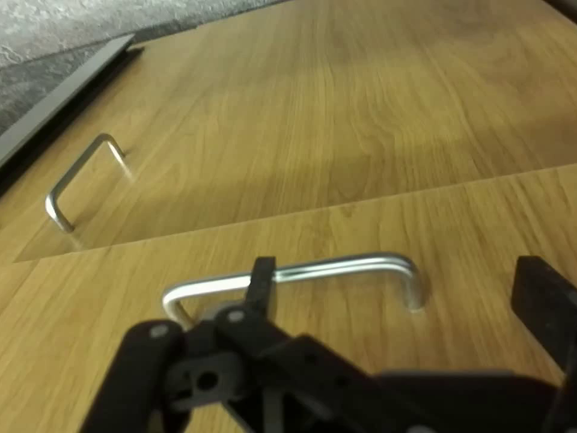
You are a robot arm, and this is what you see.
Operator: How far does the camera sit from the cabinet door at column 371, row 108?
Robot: 0.344 meters from the camera.
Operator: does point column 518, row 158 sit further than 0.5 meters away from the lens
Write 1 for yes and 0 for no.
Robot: 0
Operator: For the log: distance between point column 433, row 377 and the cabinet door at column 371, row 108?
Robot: About 0.279 meters.
